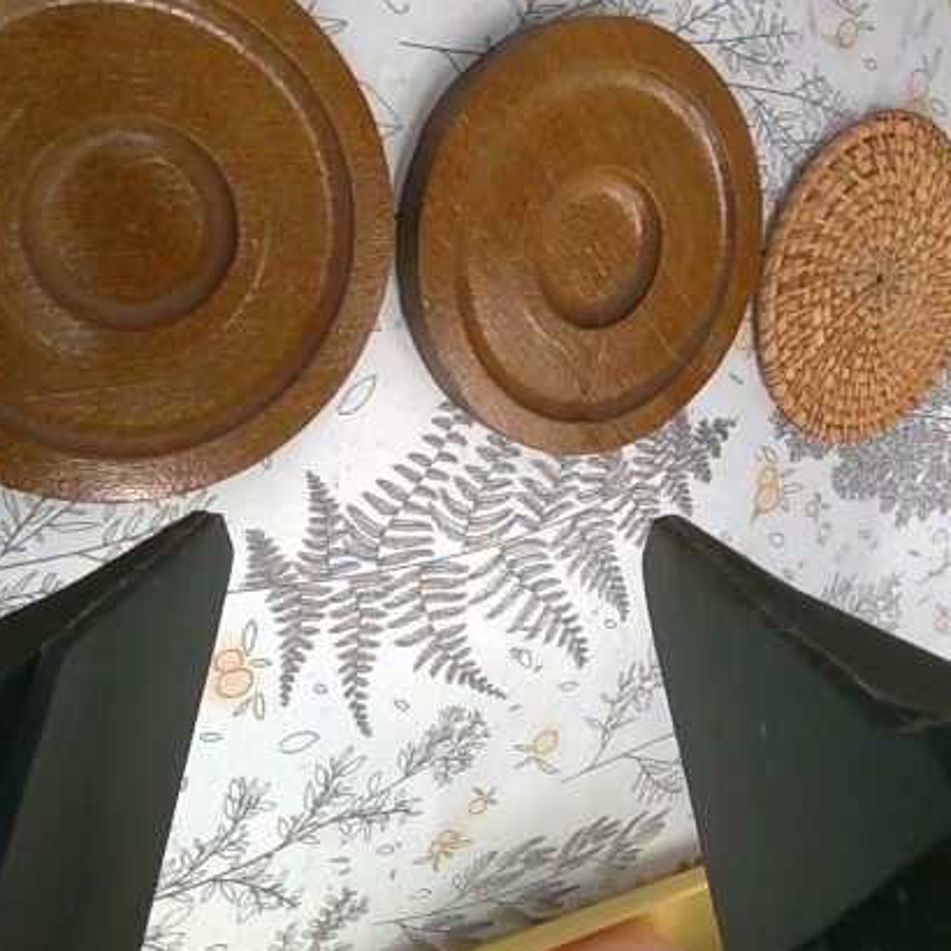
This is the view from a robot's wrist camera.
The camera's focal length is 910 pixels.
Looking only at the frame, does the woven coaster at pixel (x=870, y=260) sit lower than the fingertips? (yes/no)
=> No.
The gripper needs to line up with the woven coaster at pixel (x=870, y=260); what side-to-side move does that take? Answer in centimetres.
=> Looks like 13.7 cm right.
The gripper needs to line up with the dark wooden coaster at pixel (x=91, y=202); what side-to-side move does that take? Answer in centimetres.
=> Looks like 6.5 cm left.
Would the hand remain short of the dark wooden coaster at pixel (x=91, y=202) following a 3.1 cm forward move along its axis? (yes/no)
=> yes
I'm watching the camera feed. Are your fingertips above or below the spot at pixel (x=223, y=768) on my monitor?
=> The fingertips appear above the spot at pixel (x=223, y=768) in the image.
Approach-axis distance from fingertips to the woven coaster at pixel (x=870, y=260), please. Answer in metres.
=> 0.141 m.
